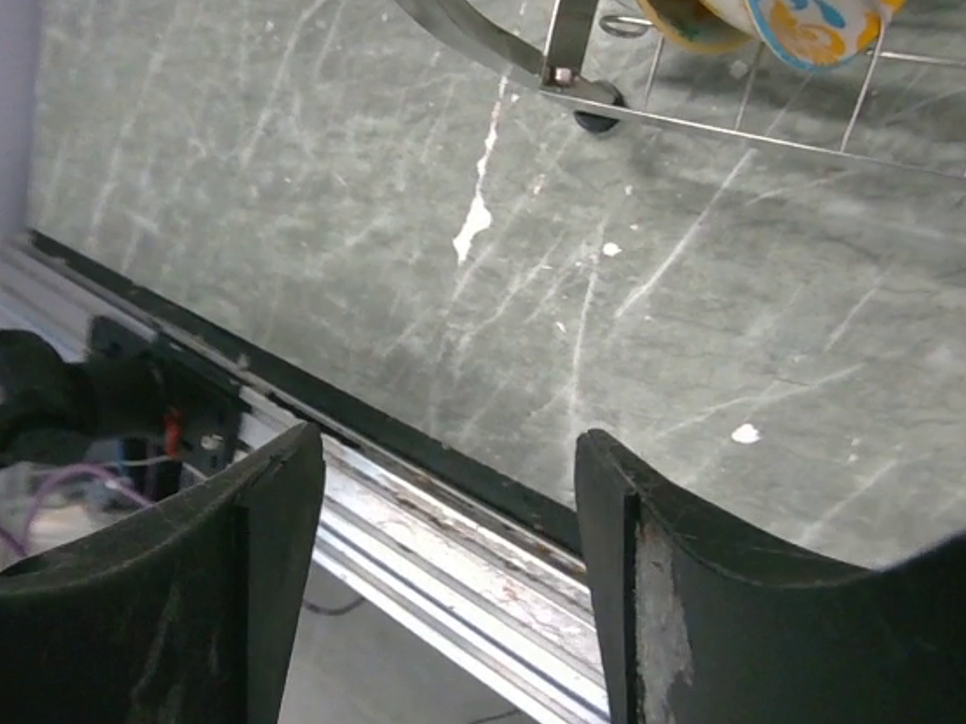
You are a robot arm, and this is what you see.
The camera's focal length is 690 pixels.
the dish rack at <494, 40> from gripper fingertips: 15.5 centimetres
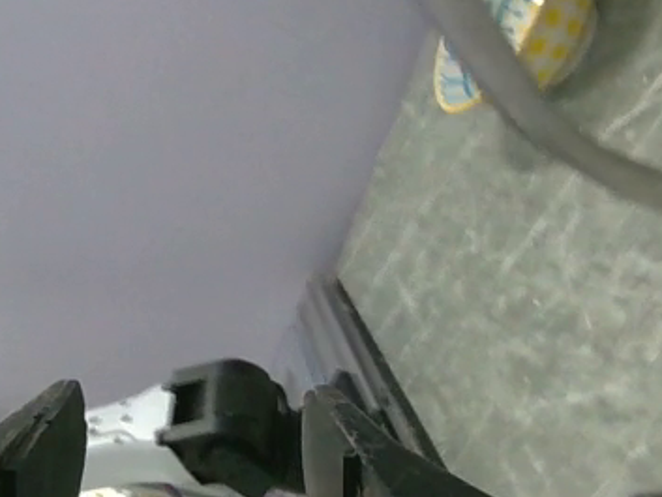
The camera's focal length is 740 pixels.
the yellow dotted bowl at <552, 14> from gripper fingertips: 34.9 centimetres
